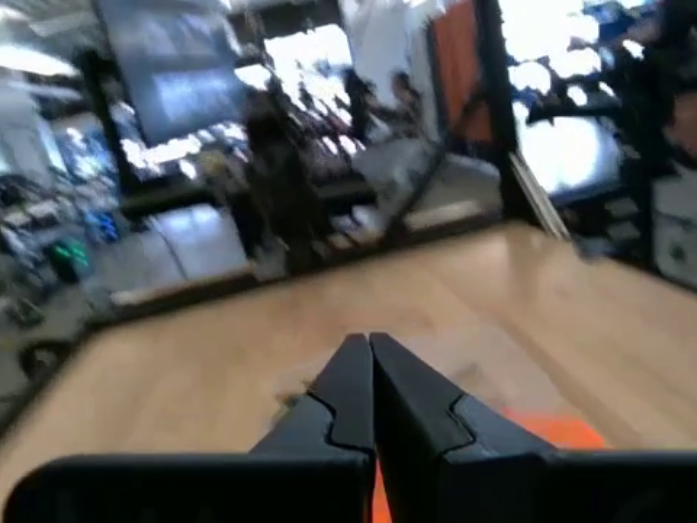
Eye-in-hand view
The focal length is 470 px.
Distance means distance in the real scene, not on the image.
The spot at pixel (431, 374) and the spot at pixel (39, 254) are 4914 mm apart.
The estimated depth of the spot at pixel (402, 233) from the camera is 811 mm.
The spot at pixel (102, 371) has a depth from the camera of 616 mm.
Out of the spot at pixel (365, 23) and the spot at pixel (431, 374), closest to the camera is the spot at pixel (431, 374).
